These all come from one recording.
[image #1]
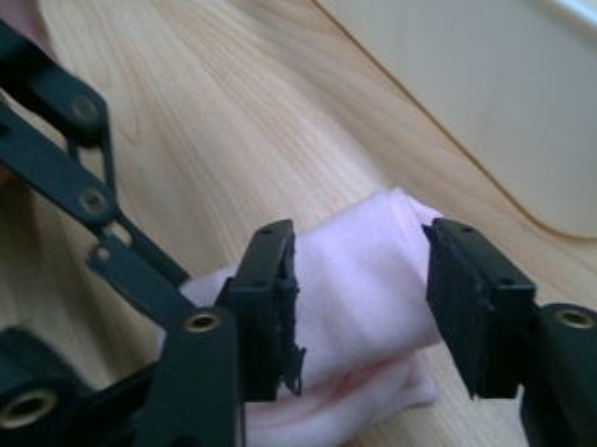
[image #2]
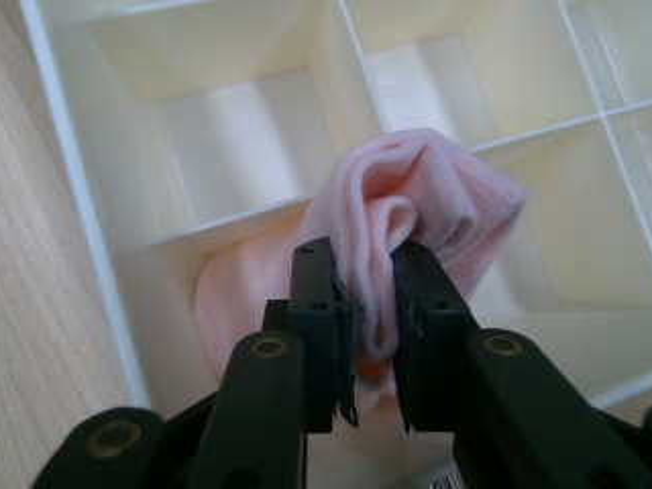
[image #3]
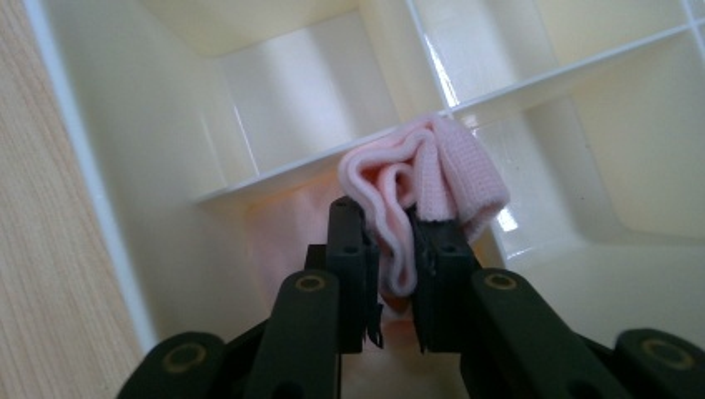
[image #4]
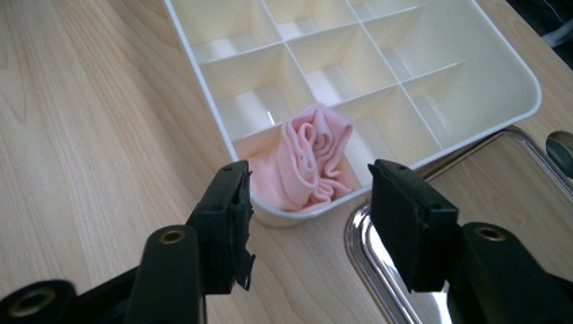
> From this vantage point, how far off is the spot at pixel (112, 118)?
21.7 cm
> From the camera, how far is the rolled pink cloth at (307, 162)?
16.6 cm
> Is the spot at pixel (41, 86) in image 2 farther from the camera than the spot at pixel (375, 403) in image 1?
yes
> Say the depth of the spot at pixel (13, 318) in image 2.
14.1 cm
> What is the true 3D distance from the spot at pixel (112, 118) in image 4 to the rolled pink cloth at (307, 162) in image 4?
15.4 cm
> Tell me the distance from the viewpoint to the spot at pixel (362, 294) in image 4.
20.1 cm
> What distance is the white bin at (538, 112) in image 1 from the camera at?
12.1 cm
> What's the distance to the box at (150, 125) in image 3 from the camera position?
7.7 cm
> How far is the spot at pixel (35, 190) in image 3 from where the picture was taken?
13.3 cm
